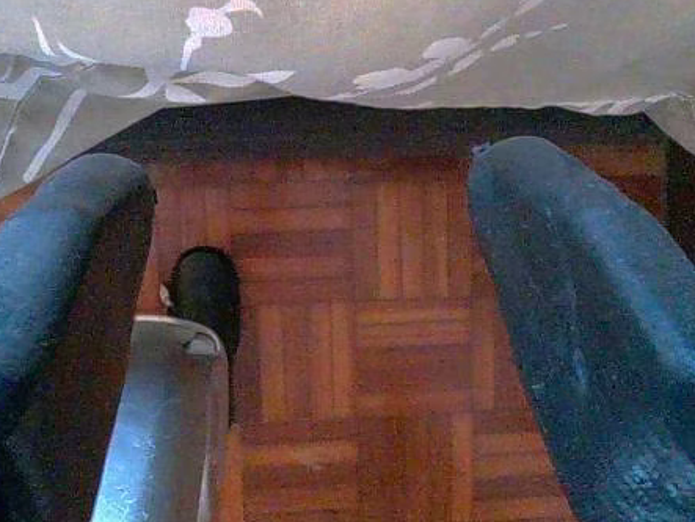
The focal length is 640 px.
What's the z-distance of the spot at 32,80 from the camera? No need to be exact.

Approximately 0.24 meters.

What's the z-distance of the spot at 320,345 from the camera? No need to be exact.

Approximately 0.69 meters.

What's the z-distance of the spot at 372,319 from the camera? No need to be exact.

Approximately 0.69 meters.

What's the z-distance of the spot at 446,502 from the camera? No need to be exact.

Approximately 0.73 meters.

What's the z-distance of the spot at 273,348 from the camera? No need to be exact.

Approximately 0.68 meters.

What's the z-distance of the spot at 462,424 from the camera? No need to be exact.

Approximately 0.72 meters.

